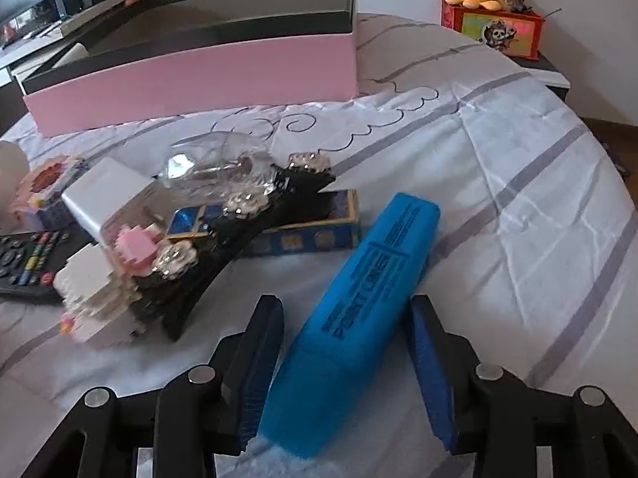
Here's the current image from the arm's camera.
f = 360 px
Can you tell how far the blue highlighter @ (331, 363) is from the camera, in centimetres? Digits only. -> 9.2
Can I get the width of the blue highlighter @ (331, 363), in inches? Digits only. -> 0.9
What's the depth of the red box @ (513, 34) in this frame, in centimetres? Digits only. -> 95.9
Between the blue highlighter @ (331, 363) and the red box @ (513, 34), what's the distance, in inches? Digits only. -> 47.3
